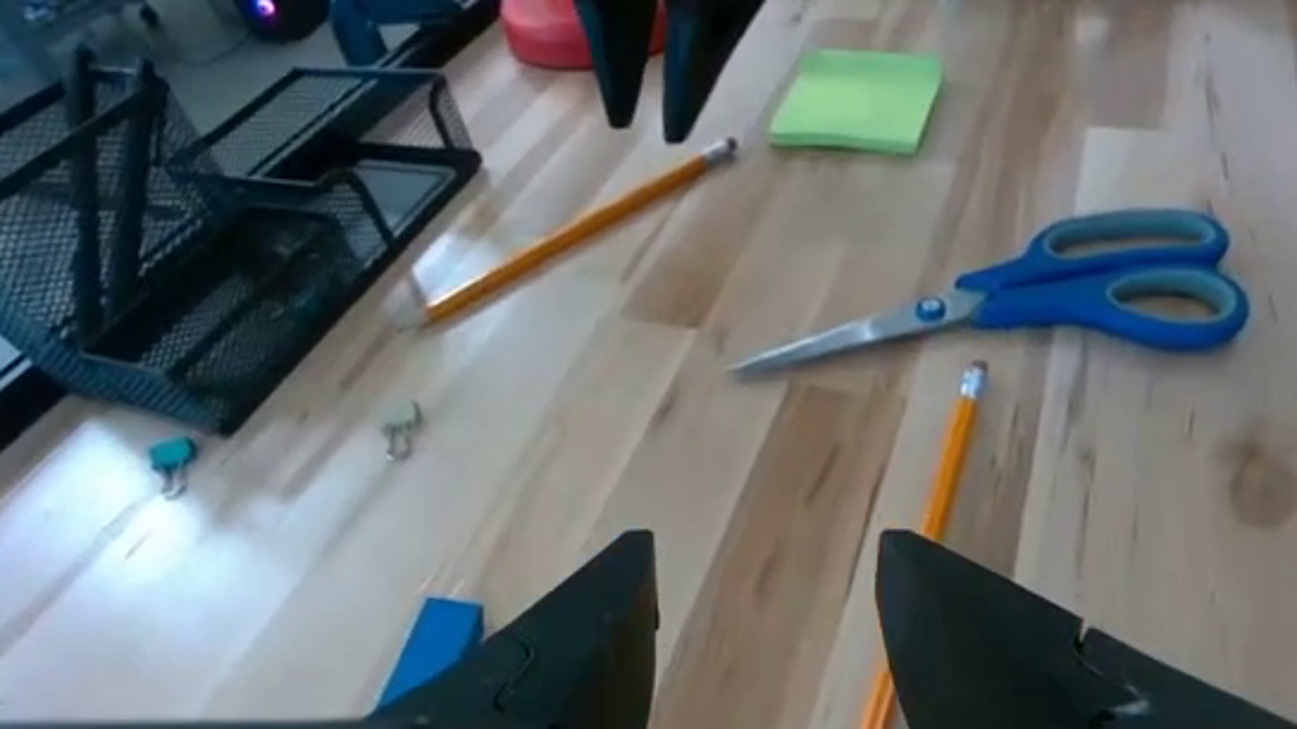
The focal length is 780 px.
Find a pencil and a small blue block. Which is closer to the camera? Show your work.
Pencil: pixel (649, 191), depth: about 38.2 cm
Small blue block: pixel (449, 622), depth: about 24.1 cm
Depths: 24.1 < 38.2
Closer: small blue block
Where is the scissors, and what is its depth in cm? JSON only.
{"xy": [1069, 284], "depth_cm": 28.5}
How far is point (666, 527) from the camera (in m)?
0.26
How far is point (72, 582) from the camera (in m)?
0.28
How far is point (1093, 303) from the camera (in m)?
0.28
